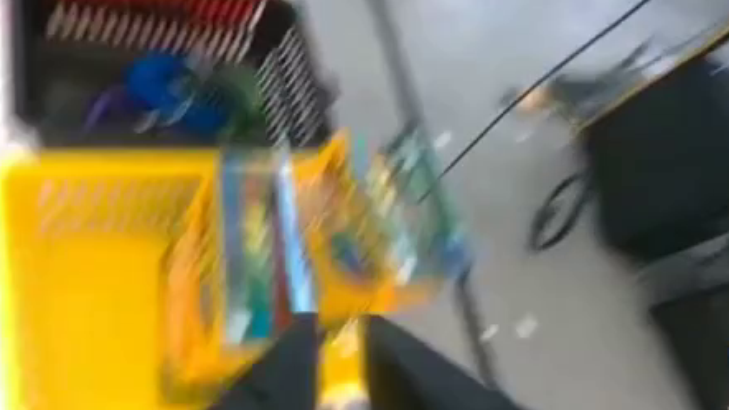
<question>the depth at the surface at column 401, row 293?</question>
<answer>That's 207 mm.</answer>
<question>From the camera, how far is the surface at column 432, row 168?</question>
<answer>Close to 231 mm.</answer>
<question>600 mm: is the surface at column 249, row 15 farther than that from the camera? (yes/no)</question>
<answer>no</answer>
<question>What's the distance from my viewpoint to the surface at column 261, row 264?</question>
<answer>Around 178 mm.</answer>
<question>depth check: the surface at column 220, row 58 beyond the surface at column 523, row 188? (yes/no)</question>
<answer>no</answer>
